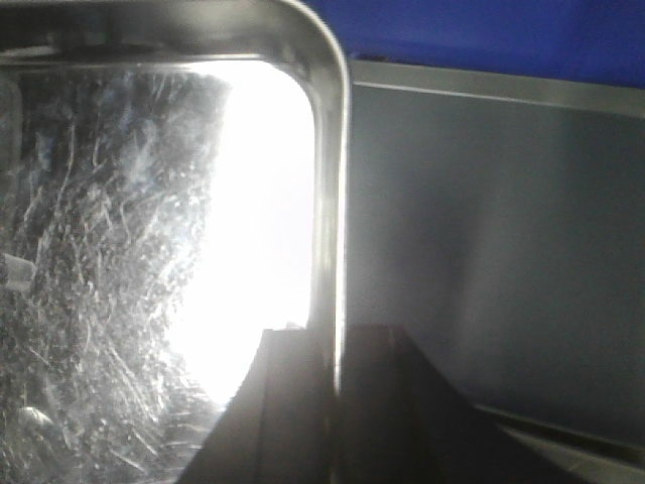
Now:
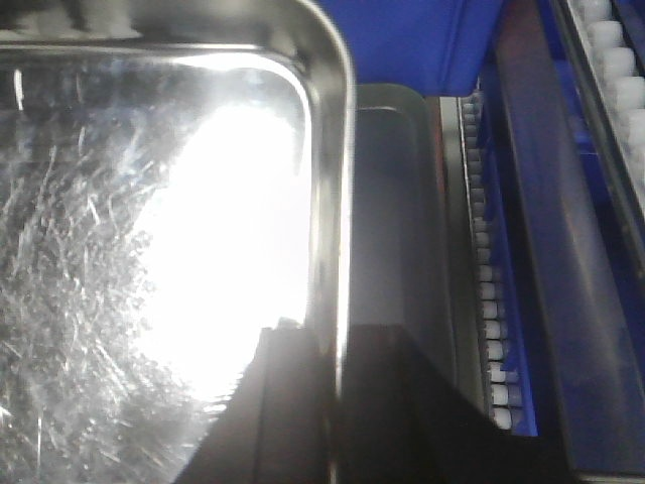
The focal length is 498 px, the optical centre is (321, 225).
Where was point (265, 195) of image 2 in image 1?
[251, 307]
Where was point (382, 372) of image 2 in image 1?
on the gripper
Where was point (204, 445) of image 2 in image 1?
on the gripper
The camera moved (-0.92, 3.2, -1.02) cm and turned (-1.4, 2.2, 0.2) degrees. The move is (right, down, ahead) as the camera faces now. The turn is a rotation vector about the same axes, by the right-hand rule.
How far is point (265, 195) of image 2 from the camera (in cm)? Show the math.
In image 1: (251, 307)
Lens distortion: small
With the camera's turn undone = (251, 307) rotated by (1.4, -2.2, -0.2) degrees = (232, 295)
Shift in y = 295 - 195 = 100 px
Pixels from centre = 295 - 225 = 70 px
Depth = (focal length * move down - pixels from centre * move ahead) / shift = (498 * 3.2 - 70 * (-1.02)) / 100 = (1593.6 - (-71.4)) / 100 = 1665 / 100 = 16.6 cm
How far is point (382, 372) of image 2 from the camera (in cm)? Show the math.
In image 1: it moves with the camera, so can't triangulate
Depth by eye ≈ 9.3 cm
